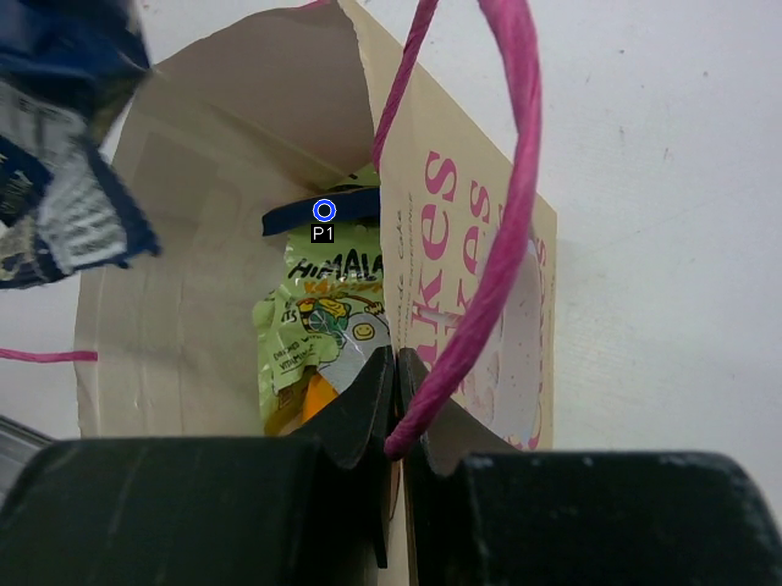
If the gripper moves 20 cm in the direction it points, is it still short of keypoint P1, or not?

no

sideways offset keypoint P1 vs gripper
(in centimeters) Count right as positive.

-4.0

